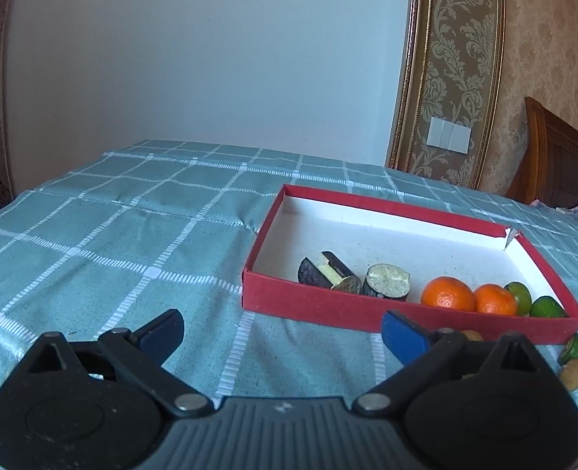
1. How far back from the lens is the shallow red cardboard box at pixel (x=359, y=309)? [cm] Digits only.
19.6
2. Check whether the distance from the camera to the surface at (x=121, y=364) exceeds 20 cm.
nope
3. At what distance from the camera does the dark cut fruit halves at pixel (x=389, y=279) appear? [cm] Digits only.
21.5
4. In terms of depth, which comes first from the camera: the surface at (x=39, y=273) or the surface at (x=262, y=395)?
surface at (x=262, y=395)
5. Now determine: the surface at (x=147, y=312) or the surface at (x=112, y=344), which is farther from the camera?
surface at (x=147, y=312)
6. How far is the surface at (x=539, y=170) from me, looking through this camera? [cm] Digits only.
88.6
